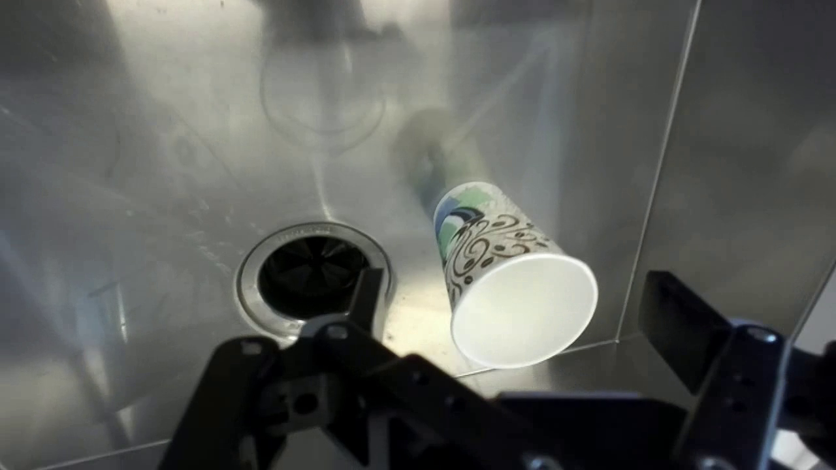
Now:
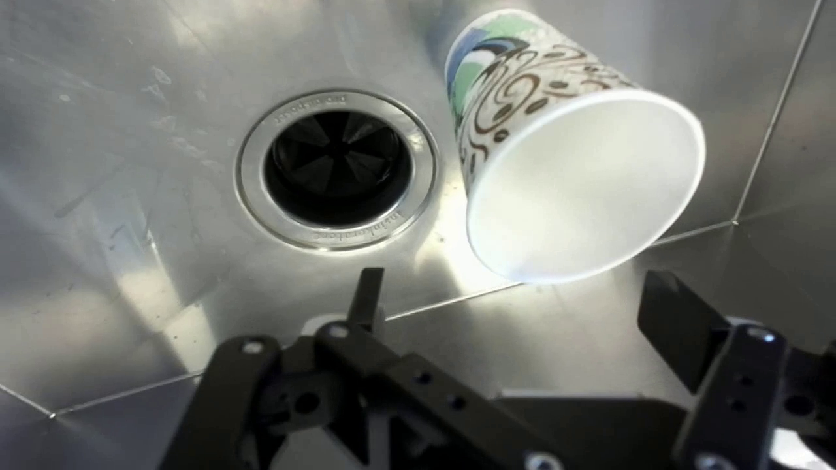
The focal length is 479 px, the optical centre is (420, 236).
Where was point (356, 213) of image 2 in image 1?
[323, 310]
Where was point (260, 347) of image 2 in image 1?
on the gripper
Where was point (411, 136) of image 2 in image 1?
[374, 257]
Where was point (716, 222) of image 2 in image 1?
[603, 340]
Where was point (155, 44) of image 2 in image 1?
[205, 185]
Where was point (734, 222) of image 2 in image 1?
[616, 340]
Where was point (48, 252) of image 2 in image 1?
[69, 324]
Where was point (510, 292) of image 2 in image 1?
hidden
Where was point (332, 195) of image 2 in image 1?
[306, 295]
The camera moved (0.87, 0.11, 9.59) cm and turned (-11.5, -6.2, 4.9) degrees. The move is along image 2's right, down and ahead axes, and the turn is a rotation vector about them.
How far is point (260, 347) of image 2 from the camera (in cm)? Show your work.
Same point in image 1: it moves with the camera, so can't triangulate
Depth by eye ≈ 10.7 cm
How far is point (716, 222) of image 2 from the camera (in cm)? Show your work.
Same point in image 1: (603, 340)
Lens distortion: small
With the camera's turn undone = (603, 340) rotated by (11.5, 6.2, -4.9) degrees = (665, 226)
Shift in x = 665 - 716 = -51 px
Pixels from centre = 665 - 420 = 245 px
Depth = (focal length × move right - pixels from centre × move ahead) / shift = (479 × 0.87 - 245 × 9.59) / (-51) = (416.73 - 2349.55) / (-51) = -1932.82 / (-51) = 37.9 cm
